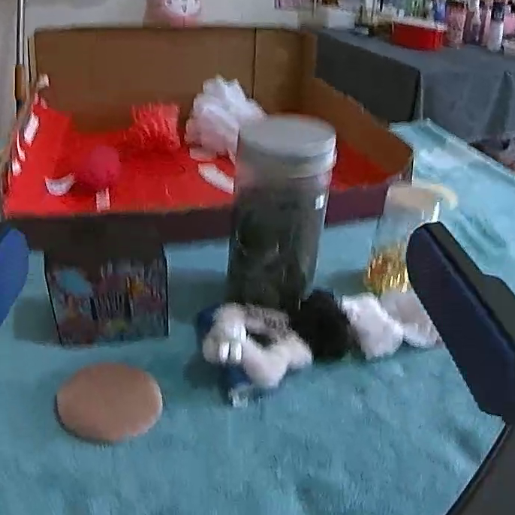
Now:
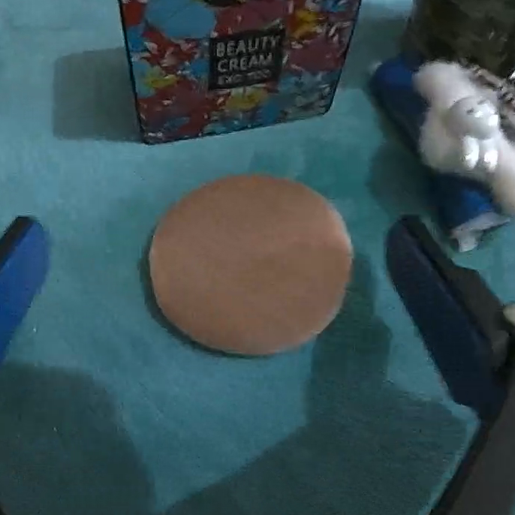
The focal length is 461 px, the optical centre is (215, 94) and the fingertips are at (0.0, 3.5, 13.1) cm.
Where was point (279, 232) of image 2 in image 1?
[124, 390]
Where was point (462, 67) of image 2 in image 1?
[242, 306]
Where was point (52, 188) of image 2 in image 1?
[10, 363]
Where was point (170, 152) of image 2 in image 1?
[76, 351]
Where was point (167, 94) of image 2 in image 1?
[72, 321]
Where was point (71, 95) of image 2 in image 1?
[24, 318]
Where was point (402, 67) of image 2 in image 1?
[211, 308]
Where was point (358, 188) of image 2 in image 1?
[176, 373]
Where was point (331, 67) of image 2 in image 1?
[160, 311]
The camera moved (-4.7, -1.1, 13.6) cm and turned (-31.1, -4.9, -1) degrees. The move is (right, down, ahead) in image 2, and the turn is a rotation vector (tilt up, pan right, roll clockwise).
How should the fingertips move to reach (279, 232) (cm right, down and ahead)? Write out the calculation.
In image 1: (124, 390)
Lens distortion: too large to triangulate
Estimated depth ~ 12.1 cm
Right of the camera = (x - centre x) * depth / focal length = (279 - 215) * 12.1 / 461 = 1.7 cm
Down from the camera = (y - centre y) * depth / focal length = (232 - 94) * 12.1 / 461 = 3.6 cm
Offset = (right, down, depth) - fingertips = (1.7, 3.6, 12.1) - (0.0, 3.5, 13.1) = (1.7, 0.1, -1.0) cm
Would the fingertips close on that exact spot? yes
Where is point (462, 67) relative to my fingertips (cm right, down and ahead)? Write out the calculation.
In image 1: (242, 306)
Lens distortion: too large to triangulate
Estimated depth ~ 14.5 cm
Right of the camera ~ 8.7 cm
Down from the camera ~ -1.0 cm
Offset = (right, down, depth) - fingertips = (8.7, -1.0, 14.5) - (0.0, 3.5, 13.1) = (8.7, -4.5, 1.4) cm
Would the fingertips close on that exact spot? no
